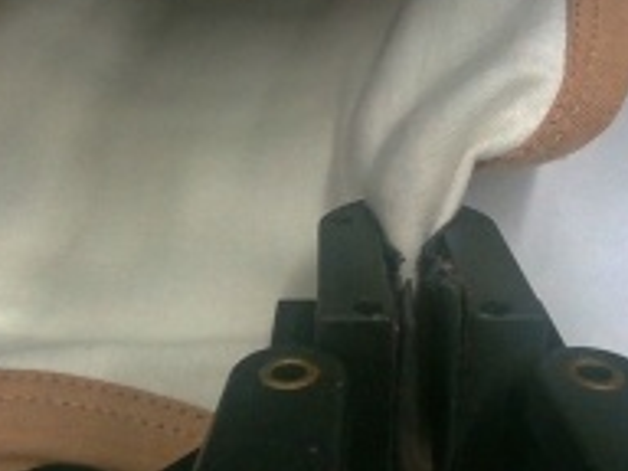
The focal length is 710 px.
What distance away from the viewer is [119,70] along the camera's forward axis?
5.84 inches

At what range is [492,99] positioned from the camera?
0.097 meters

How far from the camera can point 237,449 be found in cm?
6.2

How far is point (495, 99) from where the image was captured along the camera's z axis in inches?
3.81

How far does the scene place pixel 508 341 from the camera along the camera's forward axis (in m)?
0.077

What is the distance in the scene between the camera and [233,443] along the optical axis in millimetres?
63

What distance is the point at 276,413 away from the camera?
0.067 m

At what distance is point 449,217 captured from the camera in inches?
3.82

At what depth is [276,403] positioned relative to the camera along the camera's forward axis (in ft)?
0.223
